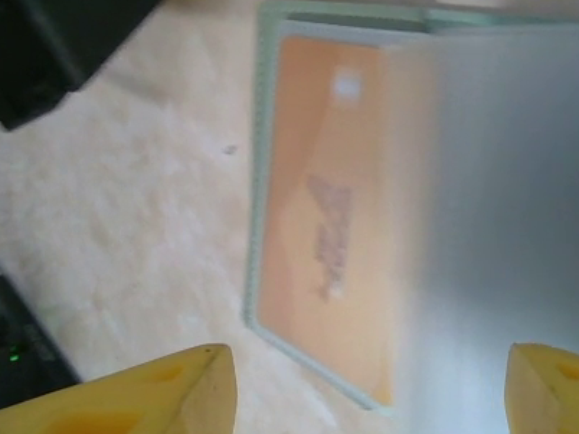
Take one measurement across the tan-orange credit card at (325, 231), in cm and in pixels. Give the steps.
Actual size: about 9.5 cm
Edge pixels: (323, 366), (328, 41)
Size in the image = sqrt((328 - 323)^2 + (366 - 41)^2) = 325 px
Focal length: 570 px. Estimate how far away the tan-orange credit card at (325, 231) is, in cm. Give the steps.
Distance from the camera = focal length * actual size / size in the image = 570 * 9.5 / 325 = 16.7 cm
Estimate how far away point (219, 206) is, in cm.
20.4
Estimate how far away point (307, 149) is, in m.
0.164
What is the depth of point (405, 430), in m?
0.139
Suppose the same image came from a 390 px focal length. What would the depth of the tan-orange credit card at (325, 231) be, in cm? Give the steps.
Distance from the camera = focal length * actual size / size in the image = 390 * 9.5 / 325 = 11.4 cm
